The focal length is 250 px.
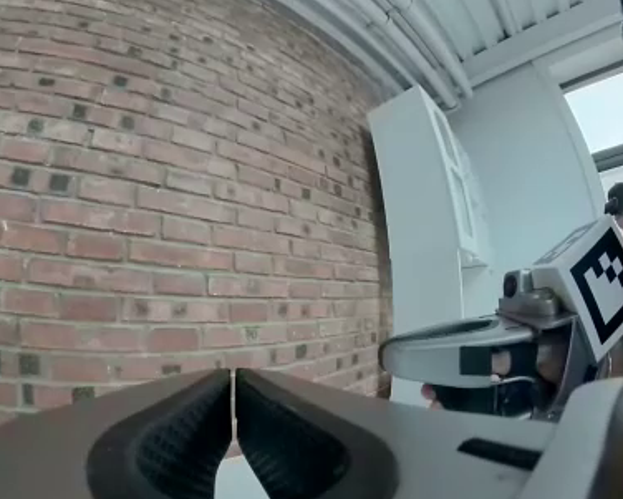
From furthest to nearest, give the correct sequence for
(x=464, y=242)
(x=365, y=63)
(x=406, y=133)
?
(x=365, y=63)
(x=406, y=133)
(x=464, y=242)

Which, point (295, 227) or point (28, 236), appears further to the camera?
point (295, 227)

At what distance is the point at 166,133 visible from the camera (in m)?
0.501

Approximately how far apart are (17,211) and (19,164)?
0.101m

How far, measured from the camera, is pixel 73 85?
0.337 metres

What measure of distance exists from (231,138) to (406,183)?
70.5cm

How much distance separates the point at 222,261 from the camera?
568 mm

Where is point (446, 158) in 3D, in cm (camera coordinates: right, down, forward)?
(53.4, -34.1, 94.8)

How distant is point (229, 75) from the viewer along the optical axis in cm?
67.6

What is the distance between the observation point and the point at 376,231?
1.123 metres

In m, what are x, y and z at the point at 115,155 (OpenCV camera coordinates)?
(-0.406, -0.211, 0.406)

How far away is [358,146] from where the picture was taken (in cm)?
115.2

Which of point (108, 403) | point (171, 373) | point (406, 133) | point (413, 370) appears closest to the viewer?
point (108, 403)

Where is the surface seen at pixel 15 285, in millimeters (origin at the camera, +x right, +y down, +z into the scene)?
(-504, 69, 240)

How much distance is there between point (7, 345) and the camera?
0.212 metres

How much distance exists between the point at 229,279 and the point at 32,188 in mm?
478

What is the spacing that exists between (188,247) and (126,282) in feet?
0.510

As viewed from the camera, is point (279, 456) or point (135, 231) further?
point (135, 231)

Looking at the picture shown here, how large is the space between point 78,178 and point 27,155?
12.5 cm

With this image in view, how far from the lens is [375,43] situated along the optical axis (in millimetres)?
1363

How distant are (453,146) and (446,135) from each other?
6.0cm

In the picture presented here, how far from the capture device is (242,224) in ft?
2.049
